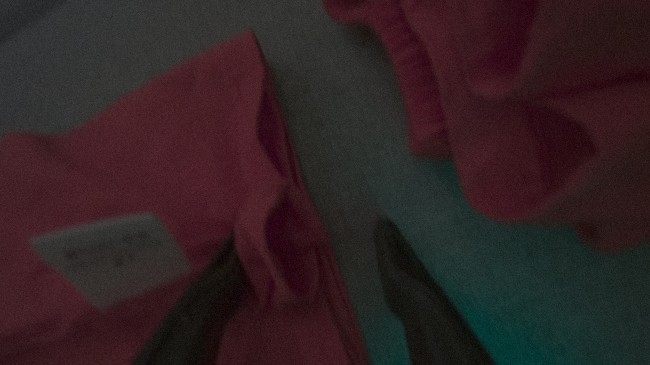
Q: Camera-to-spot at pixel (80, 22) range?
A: 6.2 inches.
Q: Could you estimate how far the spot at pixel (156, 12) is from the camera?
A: 5.9 inches.
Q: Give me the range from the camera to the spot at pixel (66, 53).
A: 6.0 inches.
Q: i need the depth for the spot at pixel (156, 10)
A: 5.9 inches.
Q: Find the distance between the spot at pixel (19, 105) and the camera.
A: 5.7 inches.
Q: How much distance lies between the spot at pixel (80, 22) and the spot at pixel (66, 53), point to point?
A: 0.8 inches.
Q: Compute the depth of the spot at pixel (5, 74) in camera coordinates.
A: 6.4 inches.
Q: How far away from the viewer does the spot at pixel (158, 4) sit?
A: 5.9 inches.
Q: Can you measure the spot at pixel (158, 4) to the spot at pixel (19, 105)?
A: 3.6 inches.
